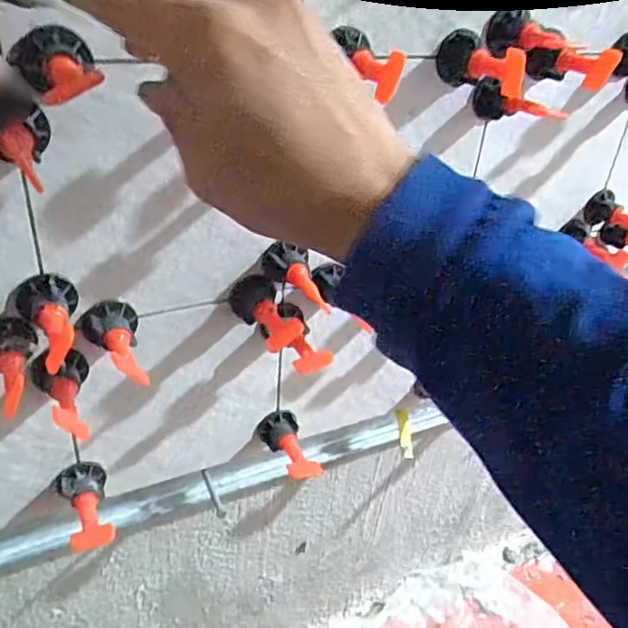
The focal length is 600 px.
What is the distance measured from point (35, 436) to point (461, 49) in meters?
0.37

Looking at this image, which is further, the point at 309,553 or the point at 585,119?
the point at 309,553

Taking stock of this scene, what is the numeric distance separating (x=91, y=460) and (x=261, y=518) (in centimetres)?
21.9

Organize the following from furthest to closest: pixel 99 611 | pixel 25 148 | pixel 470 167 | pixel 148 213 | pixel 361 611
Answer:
pixel 361 611 > pixel 99 611 > pixel 470 167 > pixel 148 213 > pixel 25 148

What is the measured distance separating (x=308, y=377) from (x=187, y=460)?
0.11 metres

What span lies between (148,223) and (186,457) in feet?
0.64

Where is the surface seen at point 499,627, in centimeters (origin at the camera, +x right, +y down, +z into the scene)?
(23.5, 39.8, 75.8)

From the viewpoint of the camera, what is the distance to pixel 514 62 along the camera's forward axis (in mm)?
344

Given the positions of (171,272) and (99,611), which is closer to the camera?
(171,272)

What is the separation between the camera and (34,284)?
33.1 cm

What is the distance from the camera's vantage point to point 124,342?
0.35 meters

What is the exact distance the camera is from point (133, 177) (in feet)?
1.07

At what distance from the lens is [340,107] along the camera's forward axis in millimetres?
202

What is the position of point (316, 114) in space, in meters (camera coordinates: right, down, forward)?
(0.001, -0.065, 0.194)

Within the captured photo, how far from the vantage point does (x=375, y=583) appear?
2.484 feet

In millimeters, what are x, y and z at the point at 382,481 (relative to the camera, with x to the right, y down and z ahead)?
(73, 179, 639)

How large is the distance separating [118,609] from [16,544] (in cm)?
14.6

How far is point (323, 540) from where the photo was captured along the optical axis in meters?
0.65

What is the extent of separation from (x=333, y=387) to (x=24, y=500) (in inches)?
9.38

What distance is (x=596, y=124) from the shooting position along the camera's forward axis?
47.1cm

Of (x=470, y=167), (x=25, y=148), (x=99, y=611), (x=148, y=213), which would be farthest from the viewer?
(x=99, y=611)

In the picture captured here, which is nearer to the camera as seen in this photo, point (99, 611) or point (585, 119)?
point (585, 119)

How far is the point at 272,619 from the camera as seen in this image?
0.69 meters
